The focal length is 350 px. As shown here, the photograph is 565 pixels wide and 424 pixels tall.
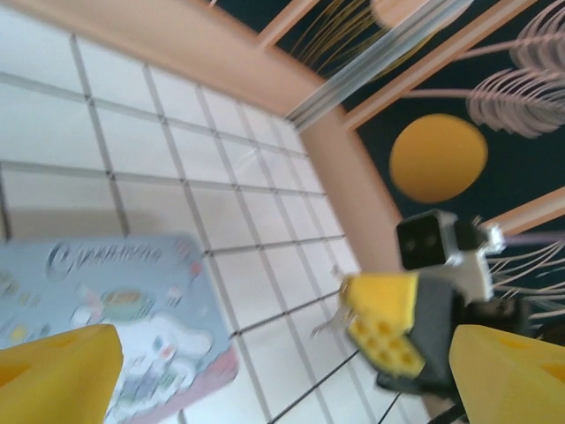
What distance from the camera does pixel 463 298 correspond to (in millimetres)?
224

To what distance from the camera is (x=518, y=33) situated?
623mm

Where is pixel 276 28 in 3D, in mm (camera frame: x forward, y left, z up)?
(598, 7, 319)

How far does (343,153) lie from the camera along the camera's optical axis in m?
0.82

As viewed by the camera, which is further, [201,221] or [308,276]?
[308,276]

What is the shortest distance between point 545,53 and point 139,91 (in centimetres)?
67.4

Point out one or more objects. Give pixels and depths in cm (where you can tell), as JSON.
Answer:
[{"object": "key", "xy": [330, 323]}, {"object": "tin", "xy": [115, 309], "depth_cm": 22.9}]

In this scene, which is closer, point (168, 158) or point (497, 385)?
point (497, 385)

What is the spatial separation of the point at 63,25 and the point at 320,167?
545 millimetres

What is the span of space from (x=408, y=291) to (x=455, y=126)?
0.60m

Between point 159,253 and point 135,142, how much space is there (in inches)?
7.90

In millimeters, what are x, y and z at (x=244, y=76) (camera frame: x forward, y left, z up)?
(675, 69, 267)

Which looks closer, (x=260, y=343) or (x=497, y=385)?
(x=497, y=385)

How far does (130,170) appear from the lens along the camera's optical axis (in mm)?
393

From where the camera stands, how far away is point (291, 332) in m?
0.47

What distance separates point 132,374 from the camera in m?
0.22

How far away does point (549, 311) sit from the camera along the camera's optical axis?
59.7cm

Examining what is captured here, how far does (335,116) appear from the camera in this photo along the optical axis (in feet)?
2.73
